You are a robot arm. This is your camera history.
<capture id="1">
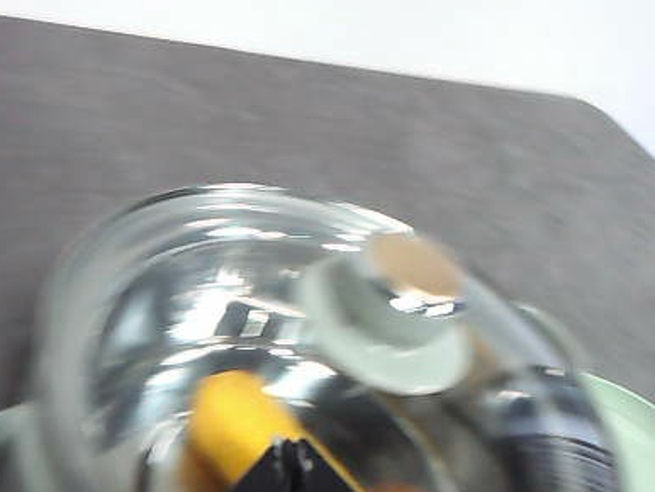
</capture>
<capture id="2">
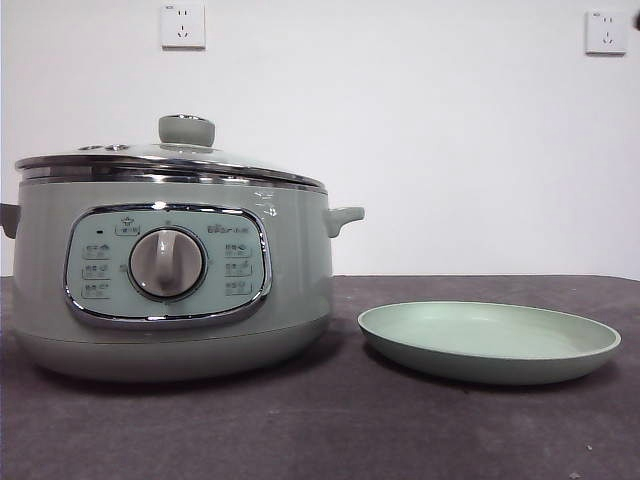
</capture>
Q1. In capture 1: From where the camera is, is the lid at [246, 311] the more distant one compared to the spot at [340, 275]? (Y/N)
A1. Y

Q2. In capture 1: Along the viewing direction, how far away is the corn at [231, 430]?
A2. Roughly 28.4 cm

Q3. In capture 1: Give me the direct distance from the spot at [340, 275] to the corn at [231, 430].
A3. Roughly 7.1 cm

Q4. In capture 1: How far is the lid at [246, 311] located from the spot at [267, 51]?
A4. Roughly 53.9 cm

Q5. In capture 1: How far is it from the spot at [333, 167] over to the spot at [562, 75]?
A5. Roughly 49.9 cm

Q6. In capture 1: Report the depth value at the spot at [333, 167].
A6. Roughly 72.1 cm

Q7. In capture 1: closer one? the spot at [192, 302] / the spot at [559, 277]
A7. The spot at [192, 302]

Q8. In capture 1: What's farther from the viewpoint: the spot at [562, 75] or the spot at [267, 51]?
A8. The spot at [562, 75]

